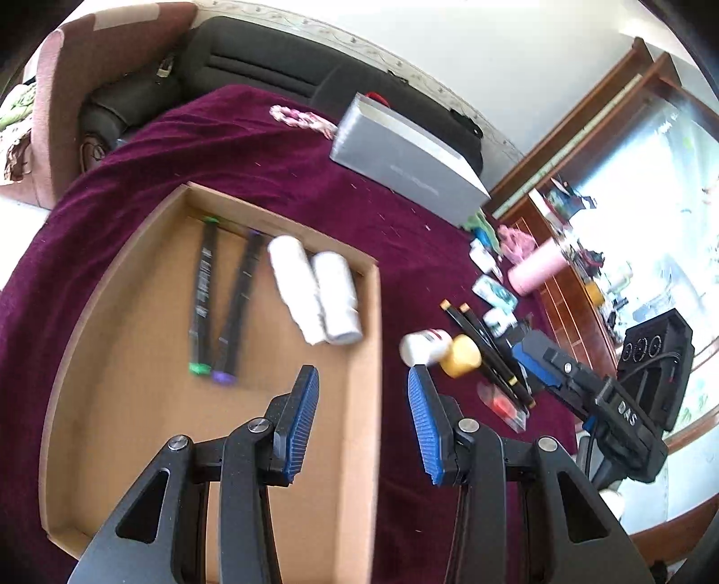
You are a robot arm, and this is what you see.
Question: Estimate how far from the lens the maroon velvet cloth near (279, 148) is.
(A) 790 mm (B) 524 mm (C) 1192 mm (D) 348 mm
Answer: D

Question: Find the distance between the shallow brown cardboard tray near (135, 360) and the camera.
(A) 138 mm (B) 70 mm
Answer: A

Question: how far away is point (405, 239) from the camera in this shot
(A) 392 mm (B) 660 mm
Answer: A

